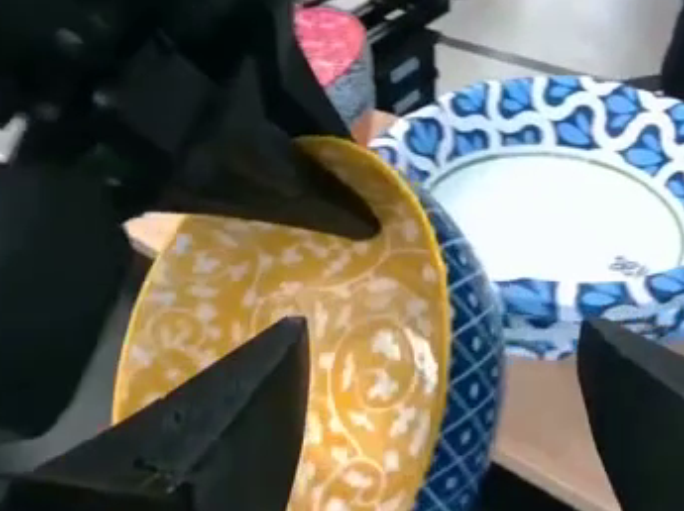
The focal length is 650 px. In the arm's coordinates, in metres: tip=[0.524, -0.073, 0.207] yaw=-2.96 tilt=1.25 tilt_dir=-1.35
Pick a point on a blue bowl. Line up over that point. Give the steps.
Blue bowl: at (464, 450)
Where the gripper would land: (457, 461)
Offset right in the image ≈ 0.002 m
Offset up in the image ≈ 0.005 m
Image right, in the arm's axes = (cos(yaw), sin(yaw)) = (cos(-2.96), sin(-2.96)) = (-0.984, -0.181)
Image up, in the arm's axes = (-sin(yaw), cos(yaw)) = (0.181, -0.984)
Move = offset right × image right + offset up × image up = 0.002 × (-0.984, -0.181) + 0.005 × (0.181, -0.984) = (-0.001, -0.005) m
Target = tip + move = (0.524, -0.073) + (-0.001, -0.005) = (0.523, -0.078) m
Length of the move = √((-0.001)² + (-0.005)²) = 0.005 m
Lined up already (within 0.02 m)? 0.005 < 0.02, so yes
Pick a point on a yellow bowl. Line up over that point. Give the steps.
Yellow bowl: at (244, 274)
Where the gripper would land: (457, 461)
Offset right in the image ≈ -0.062 m
Offset up in the image ≈ 0.078 m
Image right, in the arm's axes = (cos(yaw), sin(yaw)) = (cos(-2.96), sin(-2.96)) = (-0.984, -0.181)
Image up, in the arm's axes = (-sin(yaw), cos(yaw)) = (0.181, -0.984)
Move = offset right × image right + offset up × image up = -0.062 × (-0.984, -0.181) + 0.078 × (0.181, -0.984) = (0.075, -0.066) m
Target = tip + move = (0.524, -0.073) + (0.075, -0.066) = (0.599, -0.139) m
Length of the move = √(0.075² + (-0.066)²) = 0.100 m
Lined up already (within 0.02 m)? 0.100 ≥ 0.02, so no
